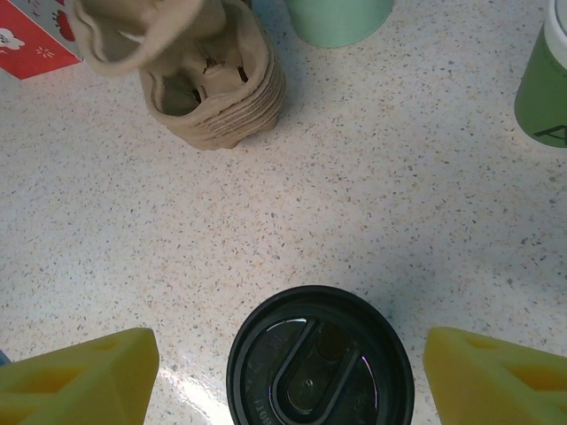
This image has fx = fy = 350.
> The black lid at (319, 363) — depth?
about 15.4 cm
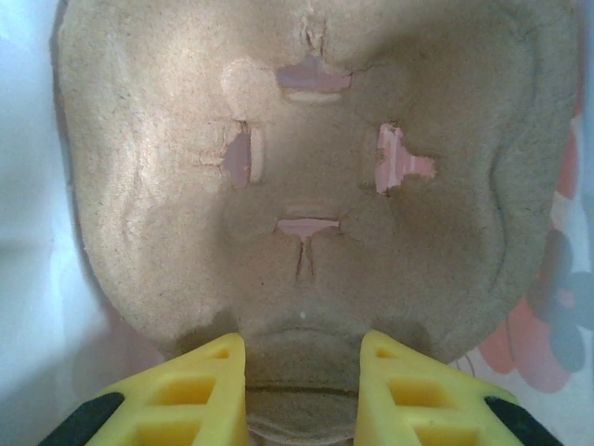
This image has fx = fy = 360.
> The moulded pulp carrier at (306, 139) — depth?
about 10.9 cm
